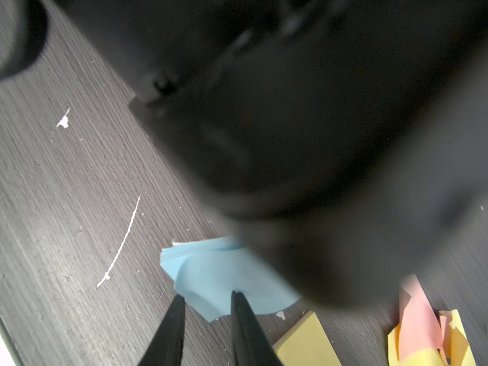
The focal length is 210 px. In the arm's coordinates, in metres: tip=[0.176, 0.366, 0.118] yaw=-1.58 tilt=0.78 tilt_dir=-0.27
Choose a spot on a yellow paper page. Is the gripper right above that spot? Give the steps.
Yellow paper page: pixel (306, 348)
Going straight down, the gripper lands at: (186, 275)
Offset right in the image ≈ 0.120 m
Offset up in the image ≈ -0.063 m
Image right, in the arm's axes = (cos(yaw), sin(yaw)) = (cos(-1.58), sin(-1.58)) = (-0.009, -1.000)
Image up, in the arm's axes = (-sin(yaw), cos(yaw)) = (1.000, -0.009)
Move = offset right × image right + offset up × image up = 0.120 × (-0.009, -1.000) + (-0.063) × (1.000, -0.009) = (-0.064, -0.119) m
Target = tip + move = (0.176, 0.366) + (-0.064, -0.119) = (0.112, 0.247) m
Distance to move = √((-0.064)² + (-0.119)²) = 0.135 m
Lined up (within 0.02 m)? 0.135 ≥ 0.02, so no
